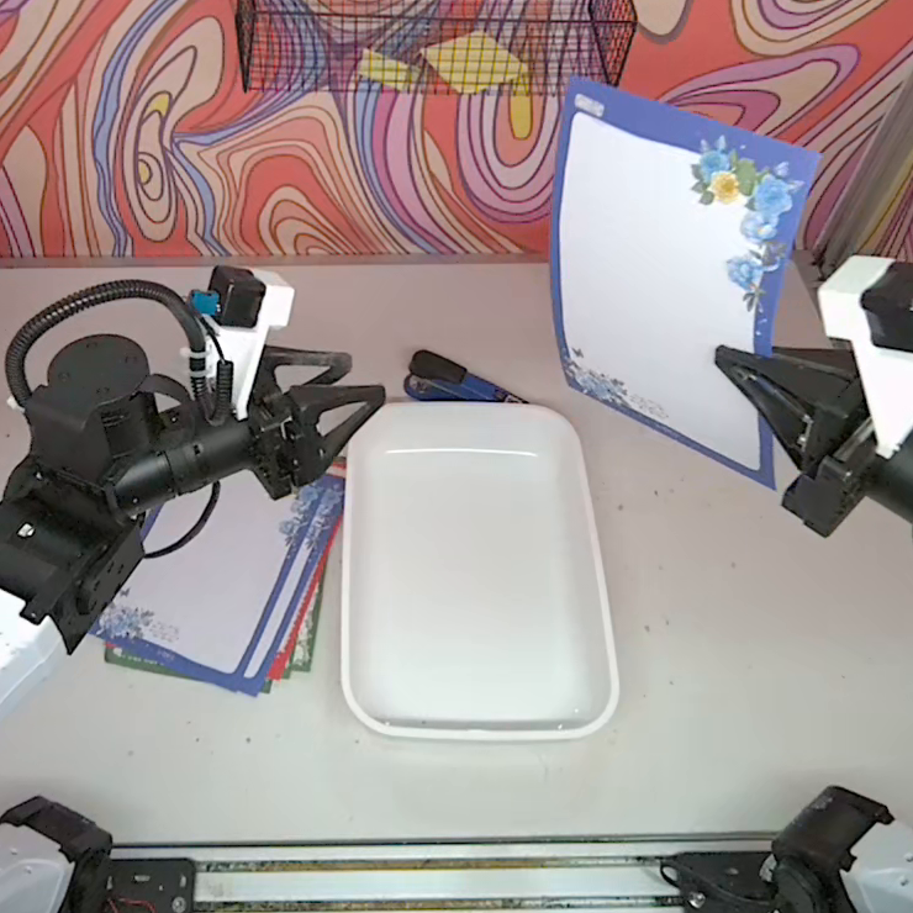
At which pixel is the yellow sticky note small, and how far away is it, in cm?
(397, 77), 85.1 cm
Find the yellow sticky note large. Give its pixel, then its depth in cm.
(473, 63), 92.5 cm
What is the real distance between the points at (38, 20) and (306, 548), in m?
0.65
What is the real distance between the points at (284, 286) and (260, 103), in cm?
57.9
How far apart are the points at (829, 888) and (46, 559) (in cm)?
59.8
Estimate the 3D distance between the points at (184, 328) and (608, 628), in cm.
51.9
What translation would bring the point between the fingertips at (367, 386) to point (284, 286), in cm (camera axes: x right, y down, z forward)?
-5.3, -6.7, -7.9
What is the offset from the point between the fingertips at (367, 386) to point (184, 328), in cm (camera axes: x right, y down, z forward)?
-11.0, -3.9, -10.7
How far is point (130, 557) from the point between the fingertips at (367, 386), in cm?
20.3
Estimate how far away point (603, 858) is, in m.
0.79
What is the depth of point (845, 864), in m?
0.63
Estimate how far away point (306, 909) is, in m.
0.76
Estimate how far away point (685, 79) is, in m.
1.07
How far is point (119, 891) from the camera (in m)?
0.75
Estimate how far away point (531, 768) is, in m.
0.82
